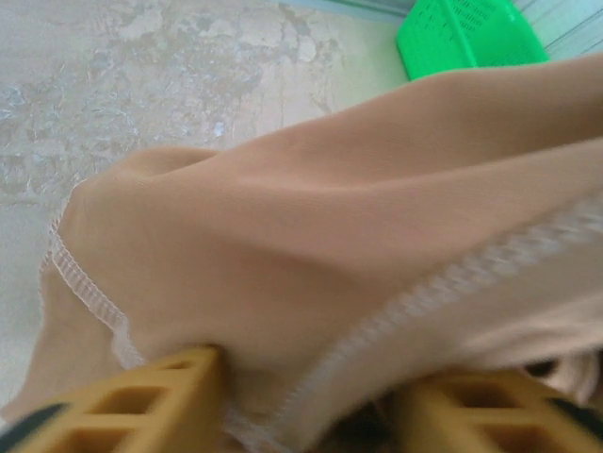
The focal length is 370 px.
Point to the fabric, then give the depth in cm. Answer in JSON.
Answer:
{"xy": [330, 237], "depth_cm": 7.4}

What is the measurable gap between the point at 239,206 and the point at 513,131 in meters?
0.060

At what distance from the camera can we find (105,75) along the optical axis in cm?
26.9

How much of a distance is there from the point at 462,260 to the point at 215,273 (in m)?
0.056

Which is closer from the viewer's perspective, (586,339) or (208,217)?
(586,339)

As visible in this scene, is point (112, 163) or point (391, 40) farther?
point (391, 40)

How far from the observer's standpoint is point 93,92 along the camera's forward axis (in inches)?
10.23

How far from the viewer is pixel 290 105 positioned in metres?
0.364

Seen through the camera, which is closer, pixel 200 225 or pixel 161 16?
pixel 200 225

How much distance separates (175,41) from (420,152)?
0.303 m

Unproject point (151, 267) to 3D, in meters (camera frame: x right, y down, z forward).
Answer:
(-0.041, 0.012, 0.102)

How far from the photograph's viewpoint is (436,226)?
2.57 inches

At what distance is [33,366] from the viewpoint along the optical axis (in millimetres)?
180

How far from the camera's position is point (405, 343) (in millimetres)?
65

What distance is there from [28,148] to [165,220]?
18.9 cm

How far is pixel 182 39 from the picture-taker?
320 mm

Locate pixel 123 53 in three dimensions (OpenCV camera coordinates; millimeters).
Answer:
(-136, -133, 284)

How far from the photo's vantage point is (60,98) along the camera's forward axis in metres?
0.246
